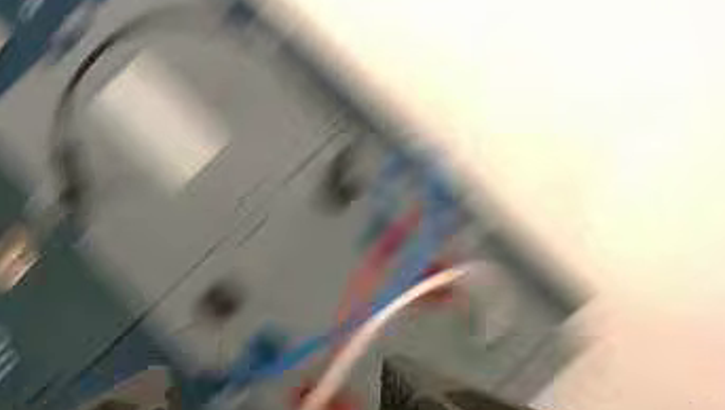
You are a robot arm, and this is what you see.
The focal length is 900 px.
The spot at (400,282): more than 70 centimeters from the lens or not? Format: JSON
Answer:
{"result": false}
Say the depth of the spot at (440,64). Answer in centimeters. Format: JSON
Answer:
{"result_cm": 41.7}
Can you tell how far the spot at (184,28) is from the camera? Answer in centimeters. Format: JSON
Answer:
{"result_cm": 33.1}
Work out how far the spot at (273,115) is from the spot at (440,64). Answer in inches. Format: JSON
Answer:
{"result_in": 4.6}
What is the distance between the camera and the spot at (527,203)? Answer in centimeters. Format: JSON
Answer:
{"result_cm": 40.2}
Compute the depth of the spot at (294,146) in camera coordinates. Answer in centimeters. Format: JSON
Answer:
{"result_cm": 32.1}
